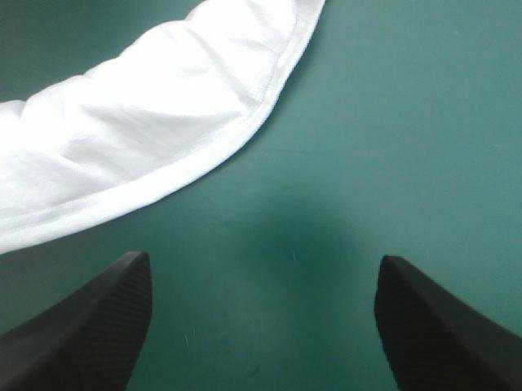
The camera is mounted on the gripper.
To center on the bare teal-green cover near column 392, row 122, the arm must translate right.
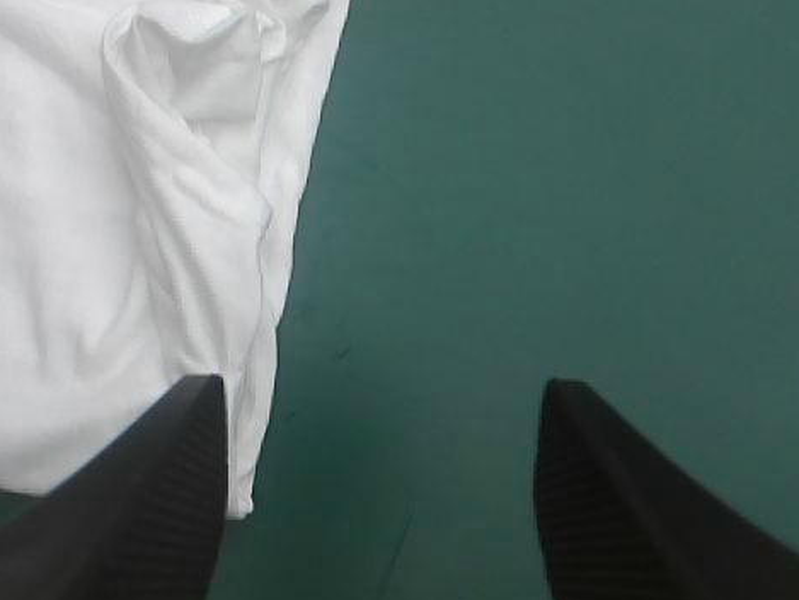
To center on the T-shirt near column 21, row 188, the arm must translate left.
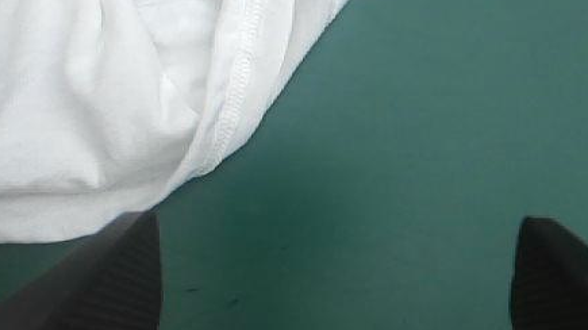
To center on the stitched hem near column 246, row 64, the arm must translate left.
